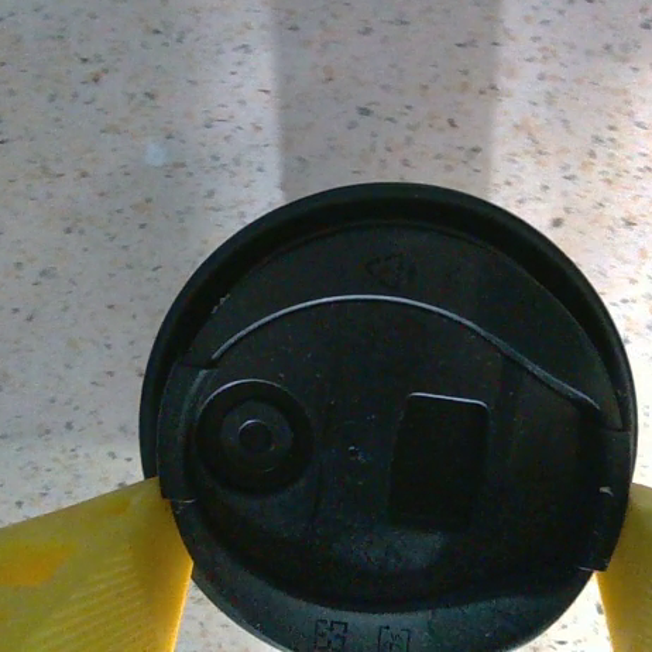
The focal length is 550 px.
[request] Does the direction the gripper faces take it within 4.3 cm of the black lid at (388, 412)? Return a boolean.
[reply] true
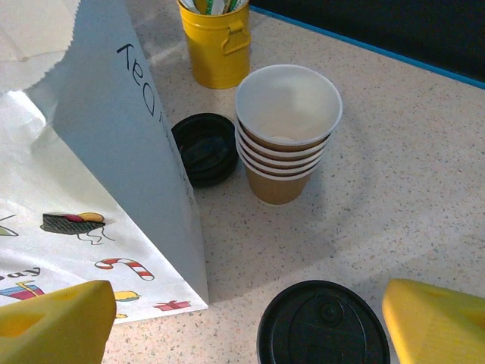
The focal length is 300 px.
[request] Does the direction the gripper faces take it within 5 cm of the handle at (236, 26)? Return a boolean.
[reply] false
